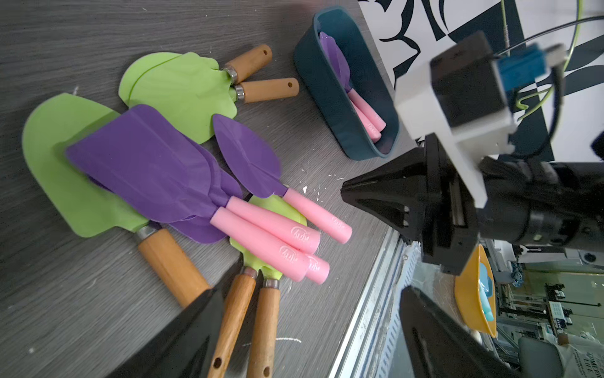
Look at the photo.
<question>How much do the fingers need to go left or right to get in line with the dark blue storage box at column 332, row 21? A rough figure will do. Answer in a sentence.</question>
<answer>With respect to the gripper tips, the lateral displacement of the dark blue storage box at column 332, row 21 is 4 cm to the right.</answer>
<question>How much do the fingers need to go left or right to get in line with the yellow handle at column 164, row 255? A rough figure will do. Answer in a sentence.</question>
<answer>With respect to the gripper tips, the lateral displacement of the yellow handle at column 164, row 255 is 11 cm to the left.</answer>
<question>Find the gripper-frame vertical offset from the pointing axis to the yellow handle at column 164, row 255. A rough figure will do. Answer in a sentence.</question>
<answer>The up/down move of the end effector in its own frame that lines it up with the yellow handle at column 164, row 255 is 3 cm down.</answer>
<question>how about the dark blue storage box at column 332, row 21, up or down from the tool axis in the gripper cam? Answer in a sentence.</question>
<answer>In my own camera frame, to point at the dark blue storage box at column 332, row 21 I have to go up.</answer>
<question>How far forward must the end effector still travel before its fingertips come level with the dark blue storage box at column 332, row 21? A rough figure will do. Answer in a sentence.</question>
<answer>The along-axis distance from the fingertips to the dark blue storage box at column 332, row 21 works out to 38 cm.</answer>
